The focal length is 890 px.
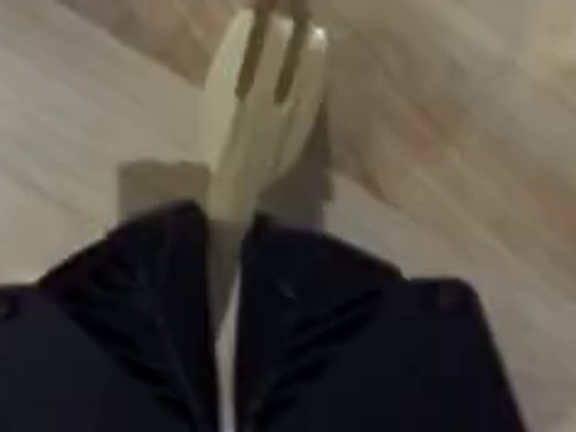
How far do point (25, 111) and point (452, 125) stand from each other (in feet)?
0.35

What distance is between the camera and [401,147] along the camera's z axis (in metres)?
0.23

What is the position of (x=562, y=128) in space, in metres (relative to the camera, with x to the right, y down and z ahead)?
(0.069, -0.023, 0.232)

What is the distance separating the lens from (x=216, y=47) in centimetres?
21.7

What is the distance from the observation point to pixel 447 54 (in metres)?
0.22

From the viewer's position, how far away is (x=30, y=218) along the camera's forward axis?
0.23 metres

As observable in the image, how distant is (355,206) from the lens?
0.772ft

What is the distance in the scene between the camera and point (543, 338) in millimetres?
253

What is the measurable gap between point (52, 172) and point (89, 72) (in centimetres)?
2.8

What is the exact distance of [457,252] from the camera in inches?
9.53

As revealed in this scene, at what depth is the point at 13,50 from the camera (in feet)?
0.70

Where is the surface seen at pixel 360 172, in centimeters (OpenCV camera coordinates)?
(1.8, -1.1, 23.2)

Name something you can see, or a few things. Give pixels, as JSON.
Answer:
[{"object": "wooden fork", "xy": [257, 98]}]

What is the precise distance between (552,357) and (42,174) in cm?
14.7
